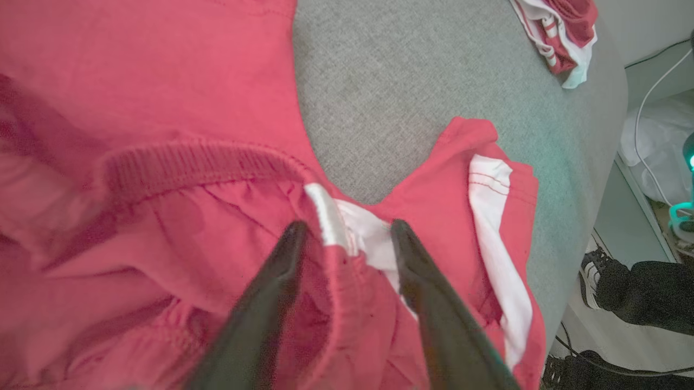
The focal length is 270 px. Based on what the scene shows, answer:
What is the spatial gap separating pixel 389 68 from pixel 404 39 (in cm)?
2.7

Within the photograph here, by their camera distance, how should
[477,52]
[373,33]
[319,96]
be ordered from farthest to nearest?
1. [477,52]
2. [373,33]
3. [319,96]

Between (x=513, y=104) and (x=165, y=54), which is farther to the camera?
(x=513, y=104)

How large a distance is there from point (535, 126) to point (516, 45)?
0.226ft

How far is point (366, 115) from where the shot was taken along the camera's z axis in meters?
0.146

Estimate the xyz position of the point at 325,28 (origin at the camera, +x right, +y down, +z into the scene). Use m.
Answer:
(-0.012, -0.098, 0.144)

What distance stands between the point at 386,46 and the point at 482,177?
0.318 ft

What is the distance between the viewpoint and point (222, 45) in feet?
0.363

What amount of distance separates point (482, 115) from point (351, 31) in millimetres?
107

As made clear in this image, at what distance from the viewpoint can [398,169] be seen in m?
0.149

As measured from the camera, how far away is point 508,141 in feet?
0.643

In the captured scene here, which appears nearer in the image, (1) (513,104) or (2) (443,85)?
(2) (443,85)

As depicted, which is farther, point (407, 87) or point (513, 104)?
point (513, 104)

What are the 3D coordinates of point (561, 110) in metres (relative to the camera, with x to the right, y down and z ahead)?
(0.197, -0.089, 0.236)

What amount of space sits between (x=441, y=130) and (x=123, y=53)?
162mm

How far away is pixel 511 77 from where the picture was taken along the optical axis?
0.676 feet

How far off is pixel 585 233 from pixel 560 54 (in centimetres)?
16.6

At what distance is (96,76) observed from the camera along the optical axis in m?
0.095

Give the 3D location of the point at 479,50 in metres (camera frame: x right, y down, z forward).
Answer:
(0.099, -0.117, 0.193)

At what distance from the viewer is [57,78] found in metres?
0.089

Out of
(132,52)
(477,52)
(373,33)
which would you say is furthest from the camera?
(477,52)

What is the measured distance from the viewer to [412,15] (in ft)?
0.561

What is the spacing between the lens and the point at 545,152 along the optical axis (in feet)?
0.722
